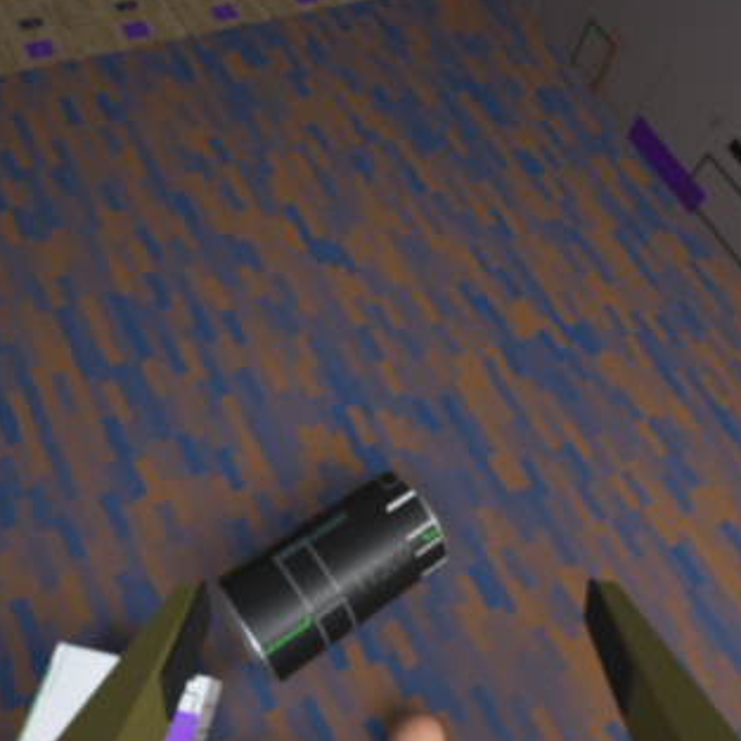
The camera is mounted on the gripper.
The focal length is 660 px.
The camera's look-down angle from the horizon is 61 degrees.
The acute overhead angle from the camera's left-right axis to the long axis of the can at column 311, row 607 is 35 degrees.
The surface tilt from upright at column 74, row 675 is 90 degrees.
